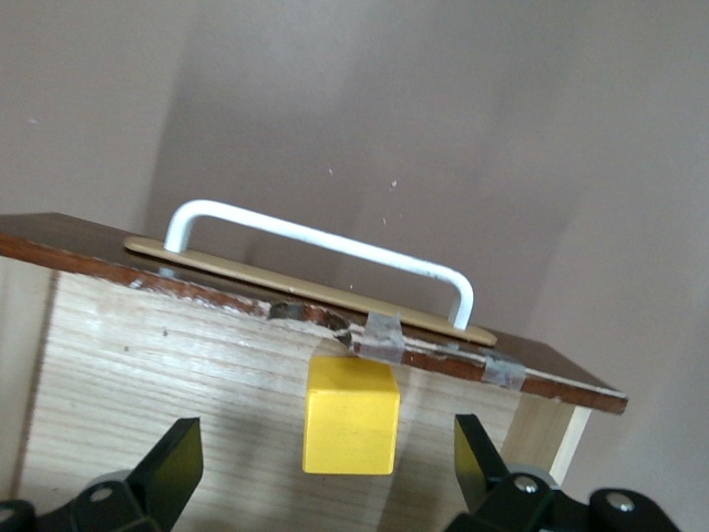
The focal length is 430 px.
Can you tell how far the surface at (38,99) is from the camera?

33.4 cm.

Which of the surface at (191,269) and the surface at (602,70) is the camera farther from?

The surface at (602,70).

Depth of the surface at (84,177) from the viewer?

35.0 cm.

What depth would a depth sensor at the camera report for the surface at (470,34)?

34.3 cm.

